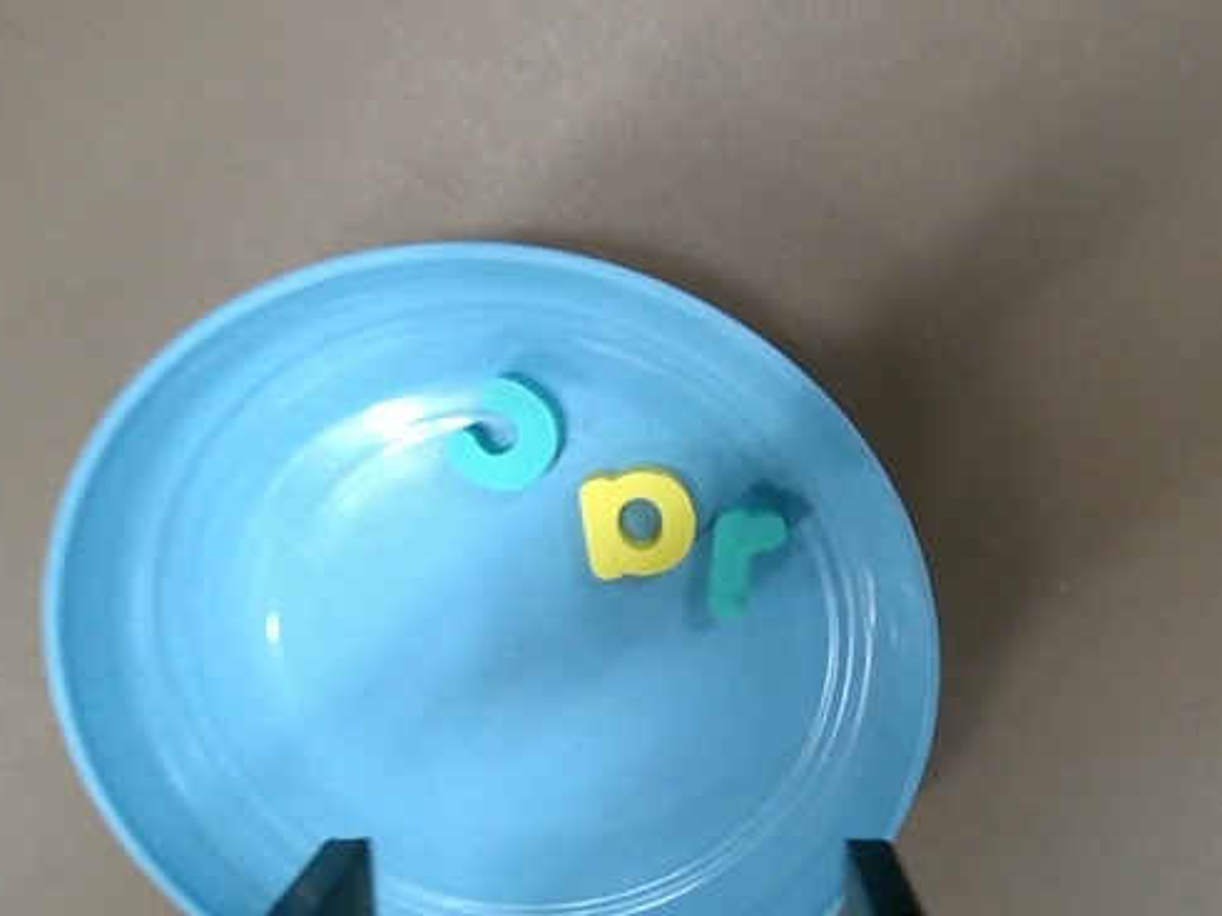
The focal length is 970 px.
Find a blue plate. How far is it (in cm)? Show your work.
Position in the image: (322, 635)
Edge pixels: (96, 434), (886, 836)
Size in pixels = sqrt((886 - 96)^2 + (836 - 434)^2) = 886 px
True size ≈ 19.4 cm
Distance from the camera = focal length * true size / size in pixels = 970 * 19.4 / 886 = 21.2 cm
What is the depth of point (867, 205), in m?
0.204
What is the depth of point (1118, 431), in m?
0.219
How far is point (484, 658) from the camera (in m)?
0.233
